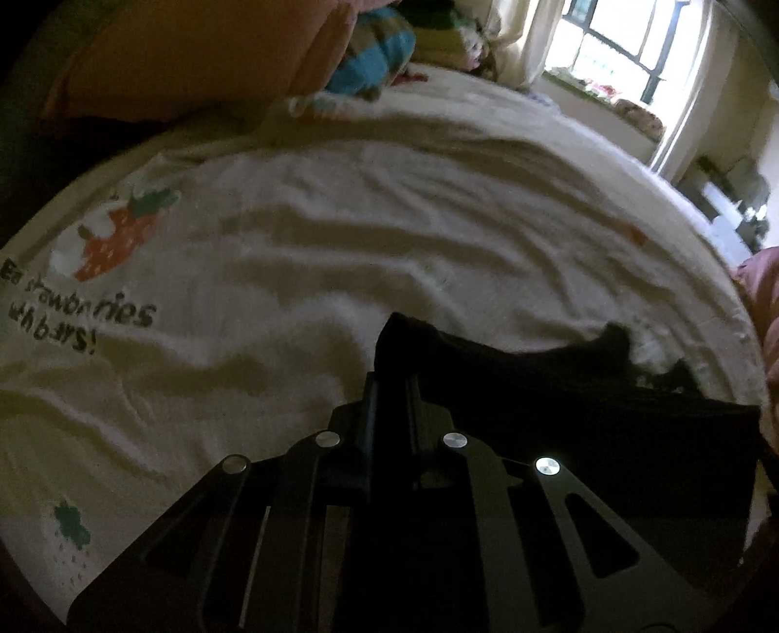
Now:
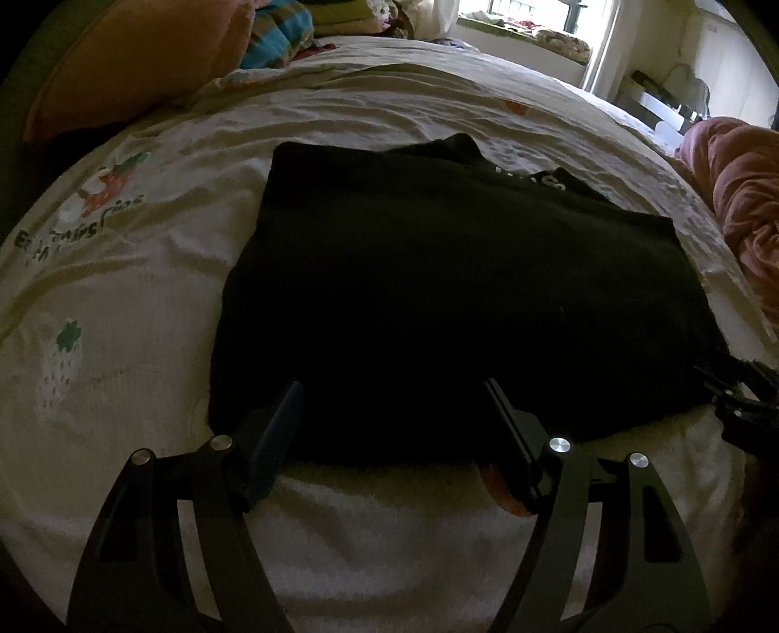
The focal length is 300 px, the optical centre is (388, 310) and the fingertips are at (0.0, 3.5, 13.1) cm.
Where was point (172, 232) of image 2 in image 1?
[204, 432]
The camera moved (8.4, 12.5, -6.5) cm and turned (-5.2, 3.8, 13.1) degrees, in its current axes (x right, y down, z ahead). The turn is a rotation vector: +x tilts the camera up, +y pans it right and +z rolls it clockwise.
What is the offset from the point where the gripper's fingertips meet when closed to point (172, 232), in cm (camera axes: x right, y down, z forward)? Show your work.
In image 1: (204, 432)
Lens distortion: too large to triangulate
Estimated depth ≈ 17.6 cm
Right of the camera ≈ -16.2 cm
Down from the camera ≈ -5.8 cm
Offset = (right, down, depth) - fingertips = (-16.2, -5.8, 17.6) - (0.0, 3.5, 13.1) = (-16.2, -9.3, 4.5) cm
Would the fingertips close on that exact spot? no
